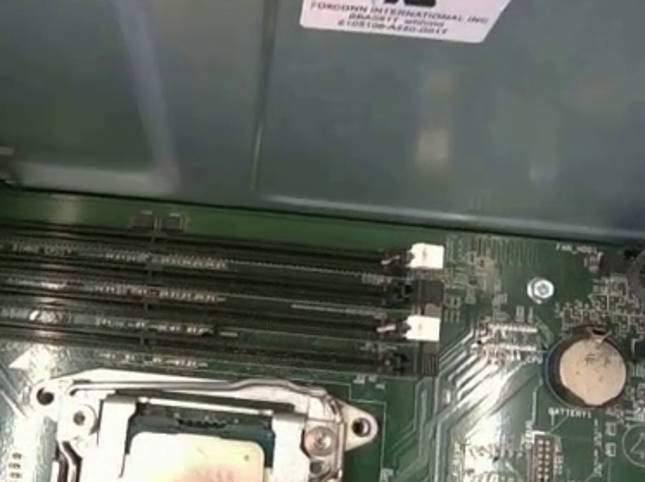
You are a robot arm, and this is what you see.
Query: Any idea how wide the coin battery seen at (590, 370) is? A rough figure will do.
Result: 23 mm
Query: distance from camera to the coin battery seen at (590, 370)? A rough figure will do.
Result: 200 mm
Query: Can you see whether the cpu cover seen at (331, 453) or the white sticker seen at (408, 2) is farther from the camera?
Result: the cpu cover
